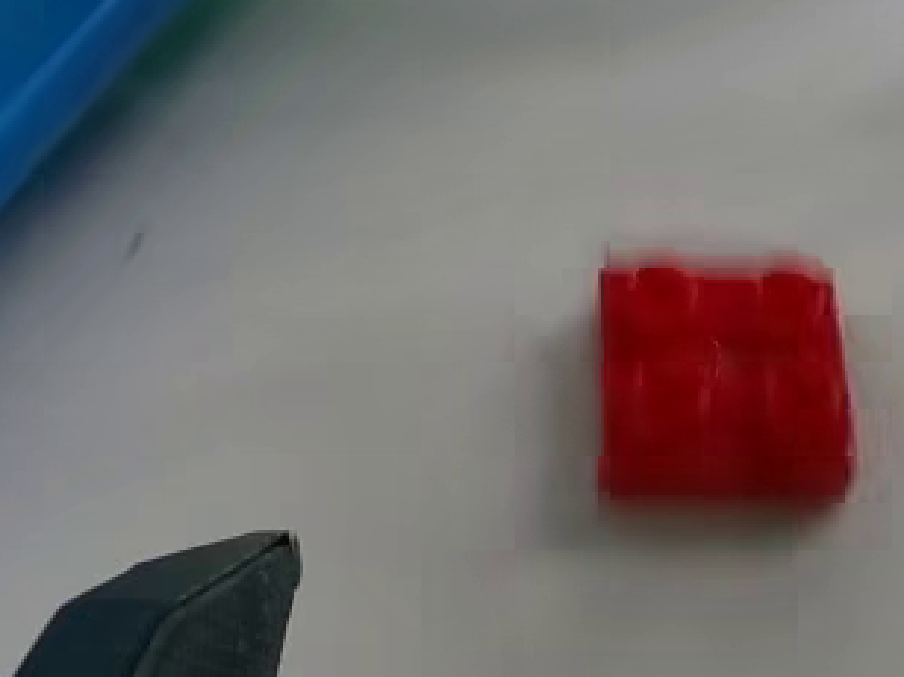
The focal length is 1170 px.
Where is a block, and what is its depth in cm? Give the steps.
Pixel: (722, 384)
Opposite edges: (599, 385), (849, 385)
Size in pixels = 849 − 599 = 250 px
Actual size ≈ 3.2 cm
Distance from the camera = focal length × actual size / size in pixels = 1170 × 3.2 / 250 = 15.0 cm
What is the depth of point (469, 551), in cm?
14.7
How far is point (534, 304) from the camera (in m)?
0.17
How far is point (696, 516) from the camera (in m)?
0.15
